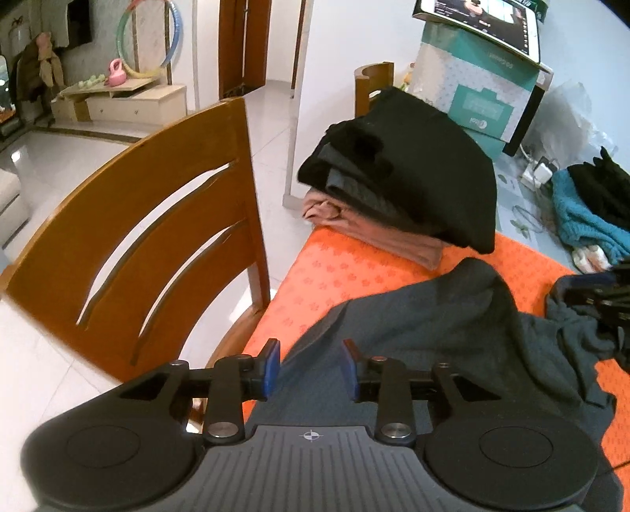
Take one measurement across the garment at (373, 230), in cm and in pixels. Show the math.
True span ≈ 19.9 cm
Opposite edges: (303, 202), (440, 258)
Span in pixels = √((440 − 303)² + (258 − 202)²) = 148 px
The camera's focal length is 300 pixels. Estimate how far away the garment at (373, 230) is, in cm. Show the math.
Depth = focal length × true span / span in pixels = 300 × 19.9 / 148 = 40.3 cm
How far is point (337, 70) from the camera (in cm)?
95.9
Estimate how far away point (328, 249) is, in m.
0.374
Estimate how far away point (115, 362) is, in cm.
29.5
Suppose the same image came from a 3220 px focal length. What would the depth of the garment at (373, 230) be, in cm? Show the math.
Depth = focal length × true span / span in pixels = 3220 × 19.9 / 148 = 433.0 cm
